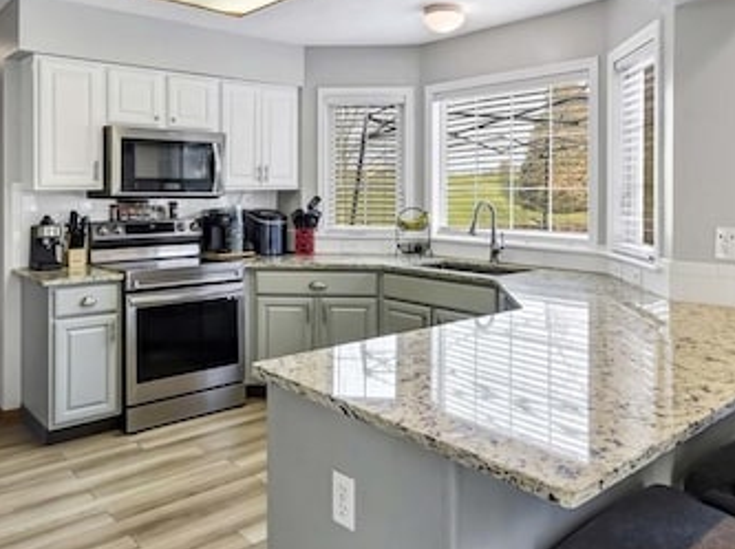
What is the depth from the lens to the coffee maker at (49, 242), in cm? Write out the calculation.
Edge pixels: (48, 215), (46, 270)
Real size across the line of sight: about 32.1 cm
Size in the image = sqrt((48 - 46)^2 + (270 - 215)^2) = 55 px
Focal length: about 650 px
Depth = focal length * real size / size in the image = 650 * 32.1 / 55 = 379.4 cm
